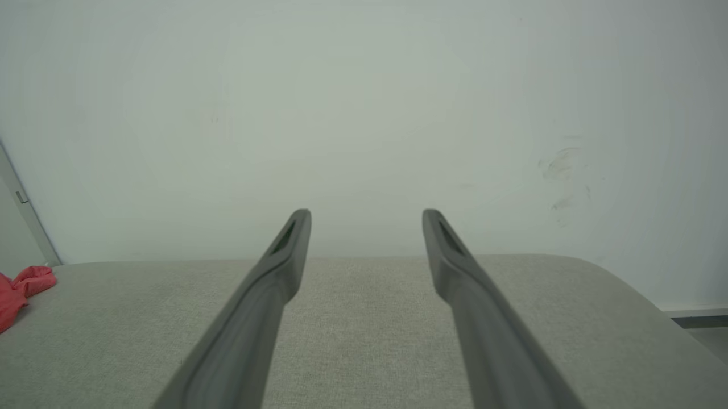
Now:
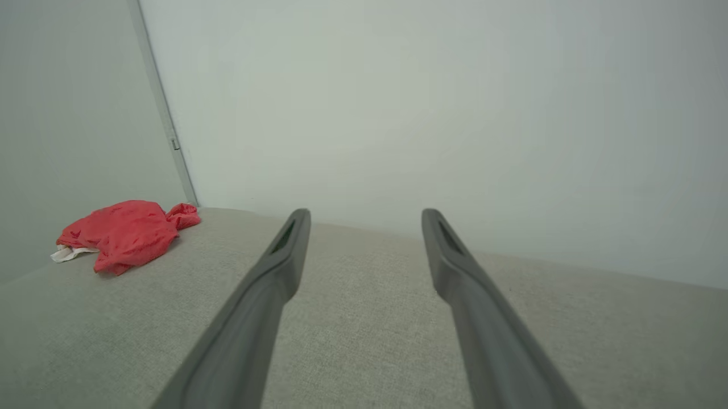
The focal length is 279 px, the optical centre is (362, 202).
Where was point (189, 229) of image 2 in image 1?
[41, 294]
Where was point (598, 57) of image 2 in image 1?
[414, 90]
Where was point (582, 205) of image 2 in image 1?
[428, 206]
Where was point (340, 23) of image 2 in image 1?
[196, 64]
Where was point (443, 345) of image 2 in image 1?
[295, 349]
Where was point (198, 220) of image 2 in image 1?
[53, 282]
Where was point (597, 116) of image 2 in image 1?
[423, 136]
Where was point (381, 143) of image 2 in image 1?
[256, 173]
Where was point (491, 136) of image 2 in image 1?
[349, 158]
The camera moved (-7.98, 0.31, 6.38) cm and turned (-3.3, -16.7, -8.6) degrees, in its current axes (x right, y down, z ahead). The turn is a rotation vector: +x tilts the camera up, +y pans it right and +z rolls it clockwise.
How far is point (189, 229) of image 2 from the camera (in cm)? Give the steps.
Match in image 1: (41, 294)
Lens distortion: too large to triangulate
Depth by eye ≈ 52.1 cm
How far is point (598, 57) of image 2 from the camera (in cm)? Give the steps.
Match in image 1: (414, 90)
Lens distortion: too large to triangulate
Depth by eye ≈ 42.3 cm
